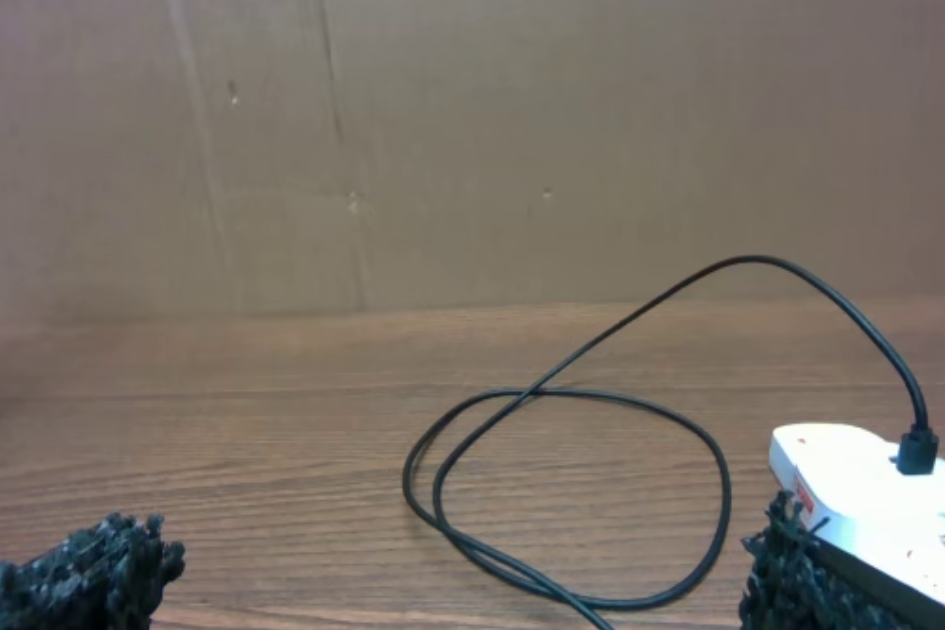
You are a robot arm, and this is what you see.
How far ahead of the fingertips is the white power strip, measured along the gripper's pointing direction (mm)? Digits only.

139

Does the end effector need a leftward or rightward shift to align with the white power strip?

right

